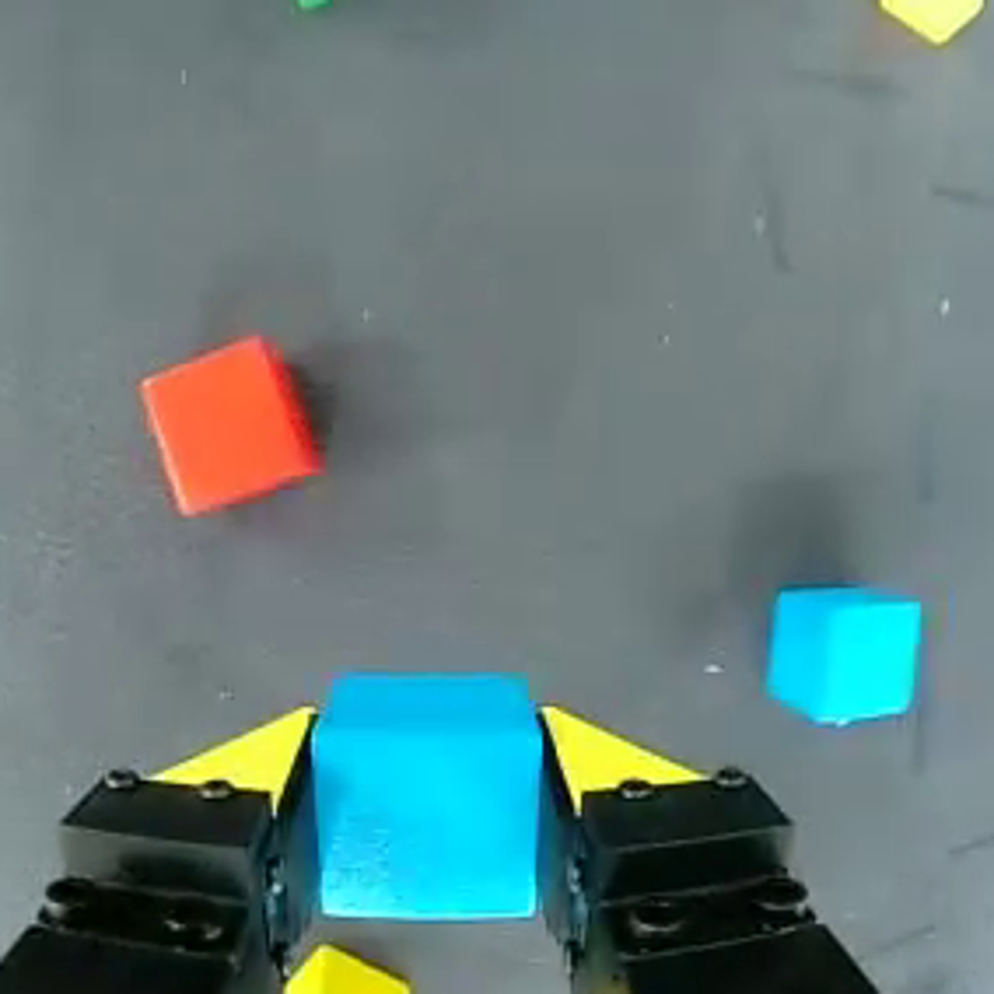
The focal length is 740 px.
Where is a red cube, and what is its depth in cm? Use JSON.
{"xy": [225, 414], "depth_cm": 14.8}
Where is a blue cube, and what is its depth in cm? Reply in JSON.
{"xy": [425, 757], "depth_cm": 8.7}
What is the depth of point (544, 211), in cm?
18.5
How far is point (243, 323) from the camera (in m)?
0.180
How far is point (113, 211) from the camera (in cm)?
17.9
